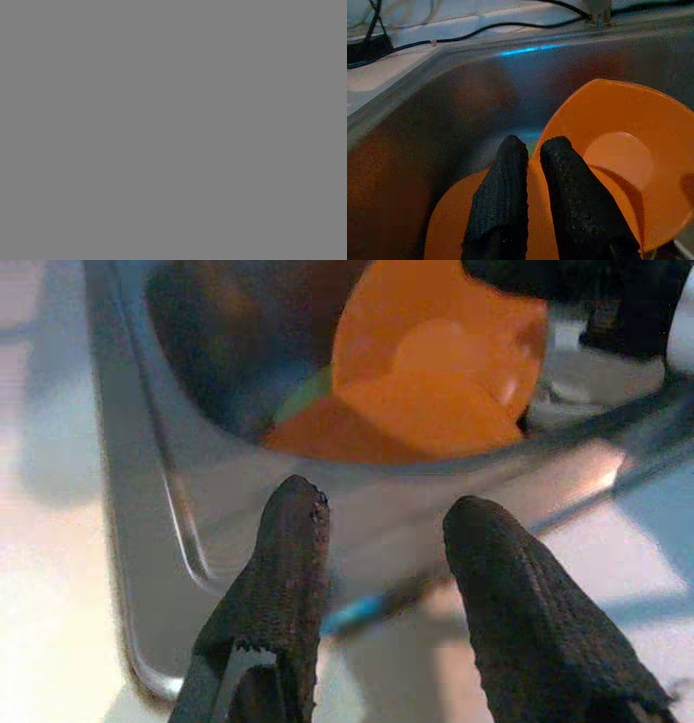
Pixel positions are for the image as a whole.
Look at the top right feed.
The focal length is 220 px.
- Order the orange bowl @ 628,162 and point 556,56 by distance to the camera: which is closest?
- the orange bowl @ 628,162
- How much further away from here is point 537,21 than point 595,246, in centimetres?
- around 30.8 centimetres
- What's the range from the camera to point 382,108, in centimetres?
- around 23.5 centimetres
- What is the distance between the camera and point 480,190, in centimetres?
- around 6.7 centimetres
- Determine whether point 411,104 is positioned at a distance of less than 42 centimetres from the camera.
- yes
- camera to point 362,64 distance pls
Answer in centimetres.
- around 39.0 centimetres
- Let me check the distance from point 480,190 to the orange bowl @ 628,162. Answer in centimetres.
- around 23.2 centimetres
